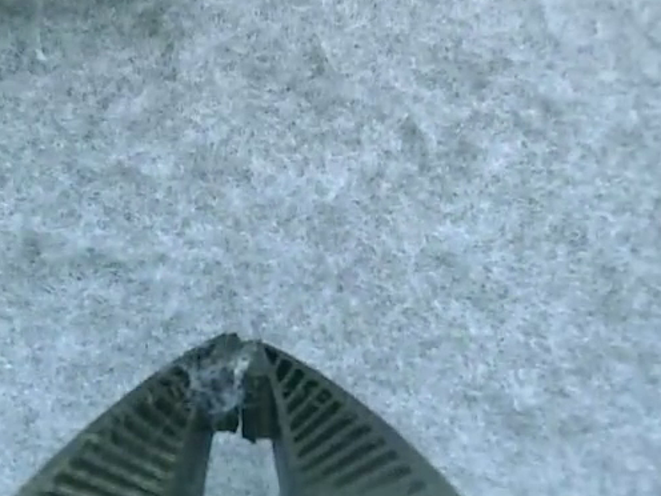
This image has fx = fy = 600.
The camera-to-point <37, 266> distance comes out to 15 centimetres.
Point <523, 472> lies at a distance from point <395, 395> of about 3 centimetres.
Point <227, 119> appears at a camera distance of 15 centimetres.
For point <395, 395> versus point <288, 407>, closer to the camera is point <288, 407>.
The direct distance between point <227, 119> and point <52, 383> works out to 8 centimetres.
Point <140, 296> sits 14 centimetres from the camera.
